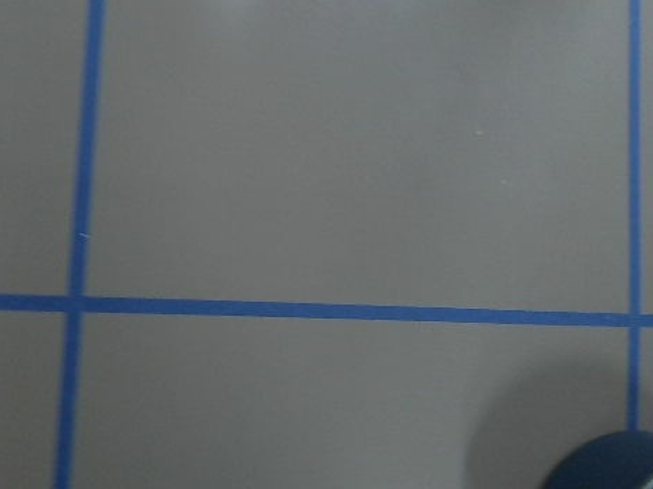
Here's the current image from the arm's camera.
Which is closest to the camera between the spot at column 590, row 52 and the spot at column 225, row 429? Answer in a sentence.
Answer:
The spot at column 225, row 429 is closer to the camera.
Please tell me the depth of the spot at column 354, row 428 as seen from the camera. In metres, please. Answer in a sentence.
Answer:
Its depth is about 0.435m.
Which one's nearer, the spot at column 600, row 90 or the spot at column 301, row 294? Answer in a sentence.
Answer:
The spot at column 301, row 294 is nearer the lens.
